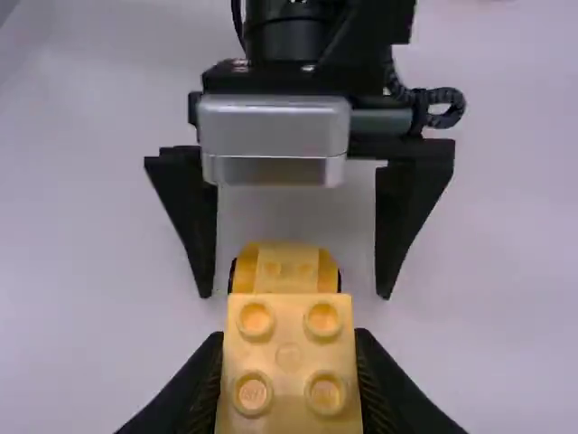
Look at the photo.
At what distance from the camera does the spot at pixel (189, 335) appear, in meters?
0.199 meters

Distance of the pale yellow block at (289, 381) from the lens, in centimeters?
8.1 centimeters

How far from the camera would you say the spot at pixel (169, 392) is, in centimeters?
6.3 centimeters

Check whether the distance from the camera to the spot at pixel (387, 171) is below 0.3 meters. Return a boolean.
true

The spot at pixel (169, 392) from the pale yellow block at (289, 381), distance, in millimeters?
29 millimeters

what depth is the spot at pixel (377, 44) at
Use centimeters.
12.3 centimeters

